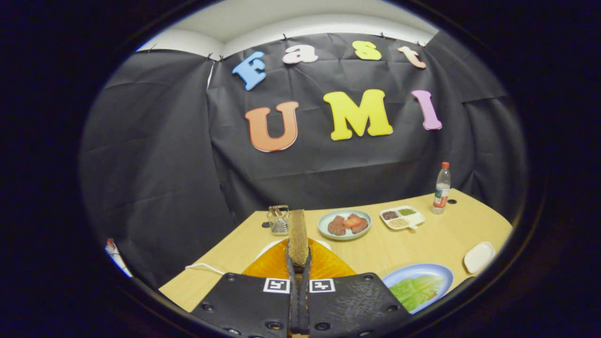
How far off is the orange toaster @ 324,265 from whoever took this picture, in centimetres? Just the number.
8.3
Which is further off, the wooden counter @ 422,239 or the point at 384,81?
point at 384,81
Compute the depth of the point at 311,108 in camera coordinates. (in centimetres) Just the number.
79.3
How far does the camera sit from the point at 408,263, in centimetres? Just the number.
24.4
So which is further, the point at 274,76 or the point at 408,202?
point at 274,76
